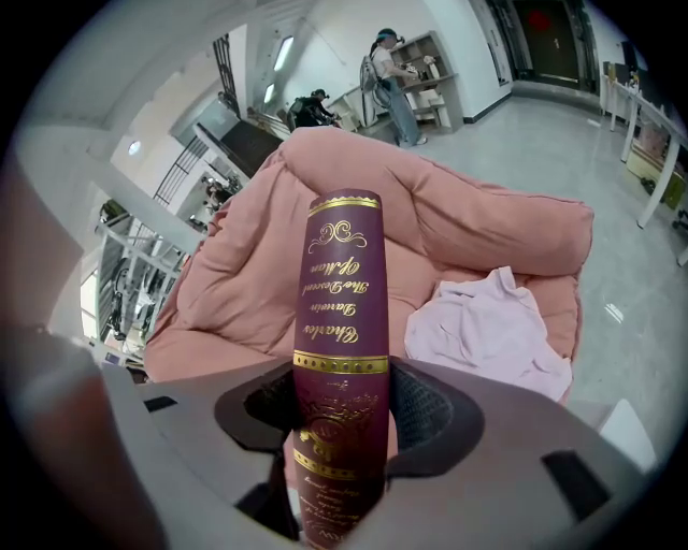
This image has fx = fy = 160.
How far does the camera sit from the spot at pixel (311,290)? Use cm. 8.1 cm
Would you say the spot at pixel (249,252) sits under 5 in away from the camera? no
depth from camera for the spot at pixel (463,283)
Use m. 0.324 m
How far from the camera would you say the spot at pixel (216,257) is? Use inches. 9.2 in
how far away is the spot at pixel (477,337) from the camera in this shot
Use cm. 25.2 cm
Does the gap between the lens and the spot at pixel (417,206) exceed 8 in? yes
